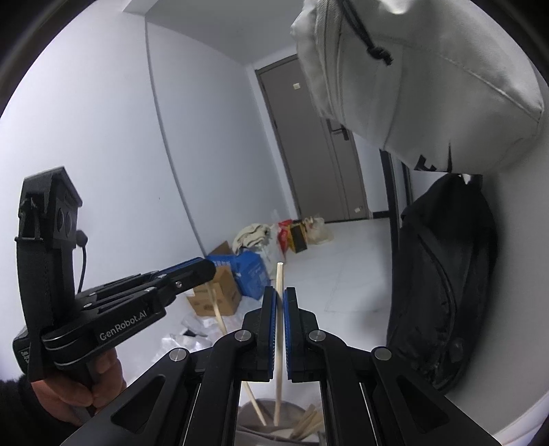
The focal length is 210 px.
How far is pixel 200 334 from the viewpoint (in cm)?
105.0

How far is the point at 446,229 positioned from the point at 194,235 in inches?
51.89

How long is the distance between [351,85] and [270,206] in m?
2.062

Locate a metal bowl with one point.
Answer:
[250, 415]

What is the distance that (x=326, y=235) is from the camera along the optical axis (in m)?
1.957

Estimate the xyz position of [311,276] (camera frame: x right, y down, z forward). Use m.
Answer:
(0.223, 0.273, 1.478)

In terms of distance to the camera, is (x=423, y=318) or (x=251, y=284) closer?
(x=423, y=318)

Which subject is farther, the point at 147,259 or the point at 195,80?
the point at 195,80

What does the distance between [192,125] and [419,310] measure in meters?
1.617

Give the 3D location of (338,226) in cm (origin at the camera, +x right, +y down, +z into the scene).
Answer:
(61.9, -12.0, 218.6)

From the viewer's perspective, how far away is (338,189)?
7.290 feet

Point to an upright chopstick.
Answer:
(279,343)

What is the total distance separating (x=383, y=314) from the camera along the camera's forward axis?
0.942 m

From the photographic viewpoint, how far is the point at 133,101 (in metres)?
0.827

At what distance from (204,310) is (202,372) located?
117.1 cm

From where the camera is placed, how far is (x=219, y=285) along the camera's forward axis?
1.035m

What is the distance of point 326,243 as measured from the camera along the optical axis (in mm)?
1896

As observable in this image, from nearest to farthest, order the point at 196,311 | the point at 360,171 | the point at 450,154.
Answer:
the point at 450,154
the point at 196,311
the point at 360,171

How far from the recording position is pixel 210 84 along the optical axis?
141.6 cm
